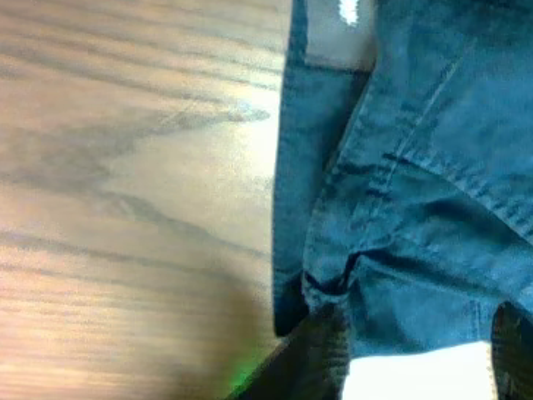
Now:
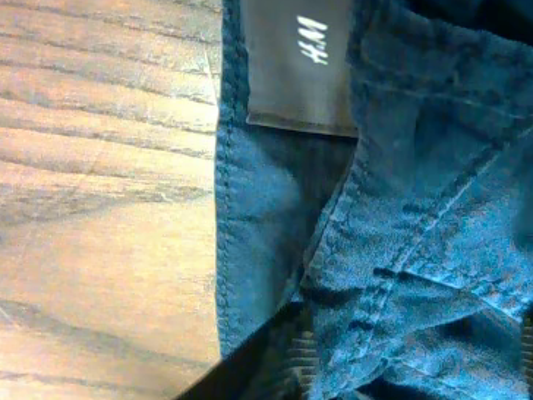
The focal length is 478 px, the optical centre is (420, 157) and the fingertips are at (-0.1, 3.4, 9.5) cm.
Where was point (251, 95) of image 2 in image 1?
[308, 45]
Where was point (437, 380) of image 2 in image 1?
[425, 248]
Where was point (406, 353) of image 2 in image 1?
[404, 228]
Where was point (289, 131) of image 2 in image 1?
[328, 67]
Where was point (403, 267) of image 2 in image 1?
[402, 153]
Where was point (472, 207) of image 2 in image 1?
[444, 106]
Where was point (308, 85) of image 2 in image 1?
[343, 37]
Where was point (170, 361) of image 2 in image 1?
[235, 248]
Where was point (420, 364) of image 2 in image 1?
[414, 235]
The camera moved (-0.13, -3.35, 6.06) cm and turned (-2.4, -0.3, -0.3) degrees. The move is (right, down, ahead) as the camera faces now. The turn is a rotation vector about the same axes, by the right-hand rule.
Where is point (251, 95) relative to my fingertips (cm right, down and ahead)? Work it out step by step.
Match in image 1: (308, 45)
Lens distortion: small
With the camera's turn undone = (308, 45) rotated by (2.4, 0.3, 0.3) degrees = (310, 23)
Shift in y = 23 - 95 = -72 px
Pixels from centre = 23 - 157 = -134 px
Depth = (focal length · move down - pixels from centre · move ahead) / shift = (478 · (-3.35) - (-134) · 6.06) / (-72) = (-1601.3 - (-812.04)) / (-72) = -789.26 / (-72) = 11.0 cm
Right of the camera = (x - centre x) · depth / focal length = (251 - 420) · 11.0 / 478 = -3.9 cm
Down from the camera = (y - centre y) · depth / focal length = (95 - 157) · 11.0 / 478 = -1.4 cm
From the fingertips = (right, down, depth) - fingertips = (-3.9, -1.4, 11.0) - (-0.1, 3.4, 9.5) = (-3.8, -4.8, 1.5) cm
Between the fingers? no
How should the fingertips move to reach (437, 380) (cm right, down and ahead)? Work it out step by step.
Match in image 1: (425, 248)
Lens distortion: small
With the camera's turn undone = (425, 248) rotated by (2.4, 0.3, 0.3) degrees = (427, 227)
Shift in y = 227 - 380 = -153 px
Pixels from centre = 227 - 157 = 70 px
Depth = (focal length · move down - pixels from centre · move ahead) / shift = (478 · (-3.35) - 70 · 6.06) / (-153) = (-1601.3 - 424.2) / (-153) = -2025.5 / (-153) = 13.2 cm
Right of the camera = (x - centre x) · depth / focal length = (437 - 420) · 13.2 / 478 = 0.5 cm
Down from the camera = (y - centre y) · depth / focal length = (380 - 157) · 13.2 / 478 = 6.2 cm
From the fingertips = (right, down, depth) - fingertips = (0.5, 6.2, 13.2) - (-0.1, 3.4, 9.5) = (0.6, 2.8, 3.7) cm
Between the fingers? no
